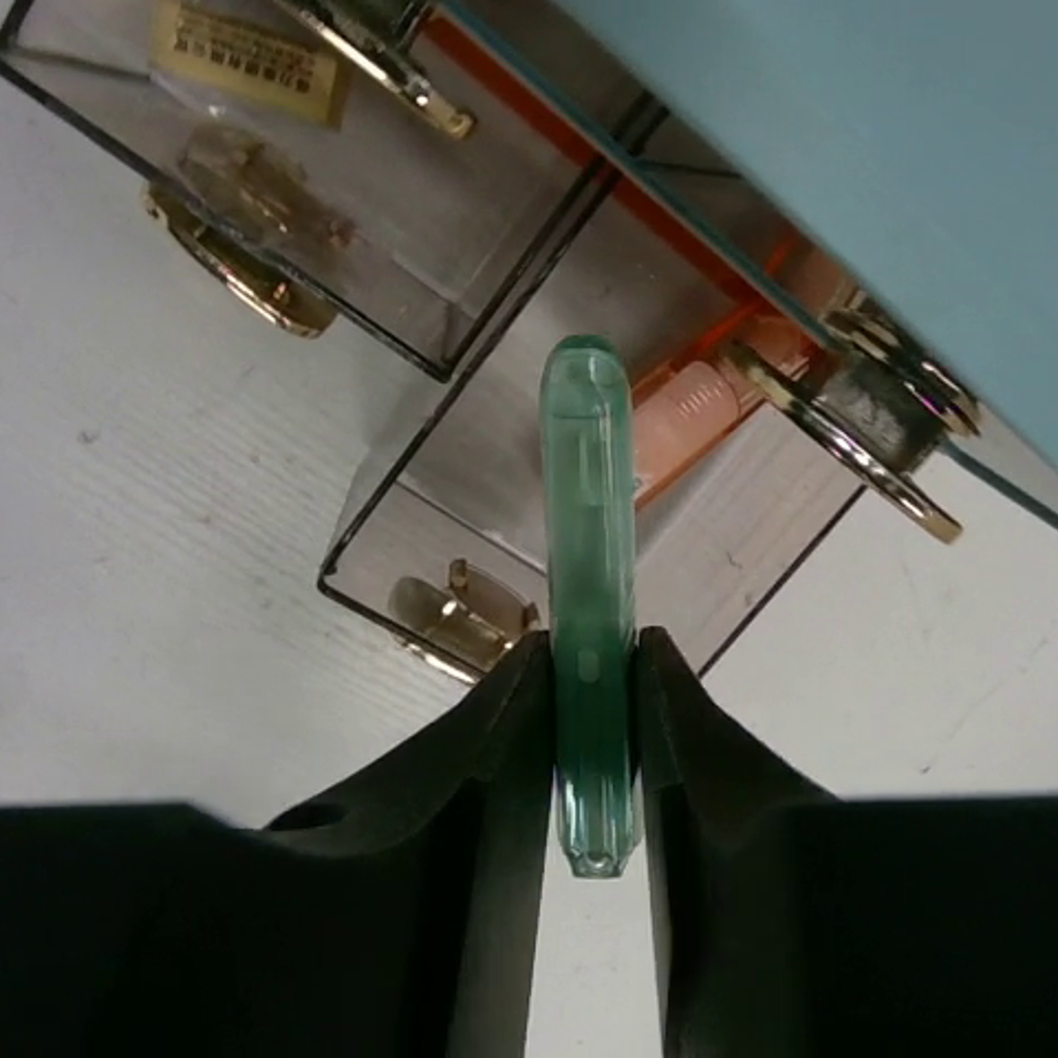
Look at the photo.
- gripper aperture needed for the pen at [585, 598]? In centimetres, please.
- 1.3 centimetres.
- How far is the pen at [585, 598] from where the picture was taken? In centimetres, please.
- 12.9 centimetres.
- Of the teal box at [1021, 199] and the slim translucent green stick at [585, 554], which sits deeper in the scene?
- The slim translucent green stick.
